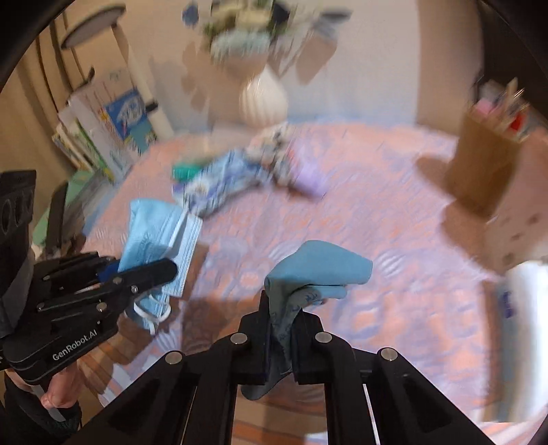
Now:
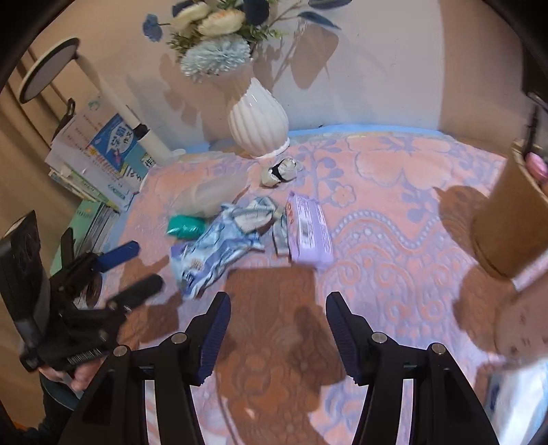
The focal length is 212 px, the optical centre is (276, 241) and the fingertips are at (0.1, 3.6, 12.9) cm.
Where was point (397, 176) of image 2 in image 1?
[379, 145]
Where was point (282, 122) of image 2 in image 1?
[284, 103]
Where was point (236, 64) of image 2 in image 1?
[258, 51]
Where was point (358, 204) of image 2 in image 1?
[347, 159]
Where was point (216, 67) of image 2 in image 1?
[243, 51]
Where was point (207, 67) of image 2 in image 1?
[236, 50]
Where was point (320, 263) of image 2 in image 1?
[317, 186]
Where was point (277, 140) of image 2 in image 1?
[278, 118]
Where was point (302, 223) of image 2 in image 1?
[302, 155]
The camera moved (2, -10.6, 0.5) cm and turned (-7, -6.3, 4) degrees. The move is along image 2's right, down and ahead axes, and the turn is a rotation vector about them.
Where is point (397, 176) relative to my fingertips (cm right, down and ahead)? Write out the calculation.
Same point in image 1: (379, 145)
Lens distortion: too large to triangulate
Depth by eye ≈ 22.3 cm
Right of the camera ≈ 15.0 cm
Down from the camera ≈ -8.1 cm
Offset = (right, down, depth) - fingertips = (15.0, -8.1, 22.3) - (0.1, 3.6, 12.9) = (14.9, -11.7, 9.4) cm
Between the fingers? no
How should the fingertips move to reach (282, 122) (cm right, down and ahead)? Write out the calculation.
Same point in image 1: (284, 103)
Lens distortion: too large to triangulate
Depth by eye ≈ 28.0 cm
Right of the camera ≈ 0.9 cm
Down from the camera ≈ -18.0 cm
Offset = (right, down, depth) - fingertips = (0.9, -18.0, 28.0) - (0.1, 3.6, 12.9) = (0.8, -21.6, 15.1) cm
Between the fingers? no
